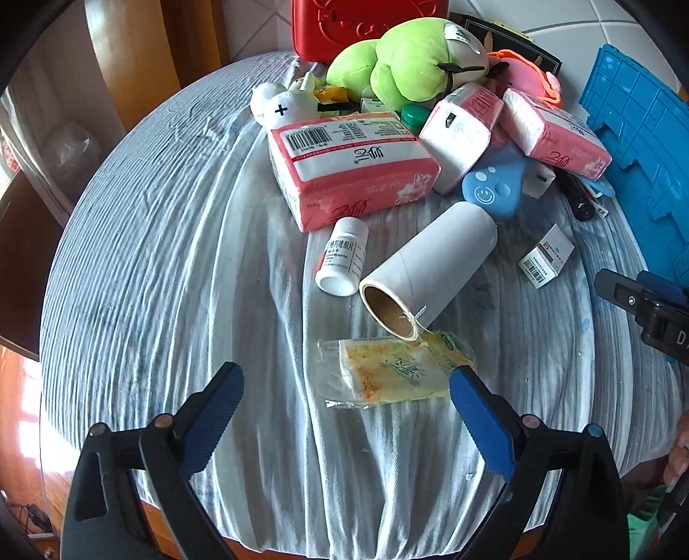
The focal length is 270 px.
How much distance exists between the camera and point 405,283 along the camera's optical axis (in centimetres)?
13.4

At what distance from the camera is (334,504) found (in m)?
0.118

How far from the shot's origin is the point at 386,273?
141mm

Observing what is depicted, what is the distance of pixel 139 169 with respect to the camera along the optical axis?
24.3cm

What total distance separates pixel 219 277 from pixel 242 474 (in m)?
0.135

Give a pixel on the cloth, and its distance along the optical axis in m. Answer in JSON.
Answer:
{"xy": [172, 258], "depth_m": 0.185}

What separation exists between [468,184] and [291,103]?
0.169m

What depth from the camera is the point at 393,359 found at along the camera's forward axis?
138mm

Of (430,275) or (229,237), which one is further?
(229,237)

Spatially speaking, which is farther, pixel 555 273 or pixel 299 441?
pixel 555 273

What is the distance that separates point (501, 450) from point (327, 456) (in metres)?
0.102

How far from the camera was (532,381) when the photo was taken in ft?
0.502

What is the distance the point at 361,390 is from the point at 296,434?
5.1 cm

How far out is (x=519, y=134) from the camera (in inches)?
7.37

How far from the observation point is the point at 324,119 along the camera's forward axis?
0.184 metres

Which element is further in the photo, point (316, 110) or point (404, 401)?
point (316, 110)

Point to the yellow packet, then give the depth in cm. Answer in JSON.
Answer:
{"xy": [387, 372], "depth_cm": 13.1}

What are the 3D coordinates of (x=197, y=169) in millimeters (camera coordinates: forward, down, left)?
(234, -133, 159)

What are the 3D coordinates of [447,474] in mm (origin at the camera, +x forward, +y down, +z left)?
(127, 113, -65)
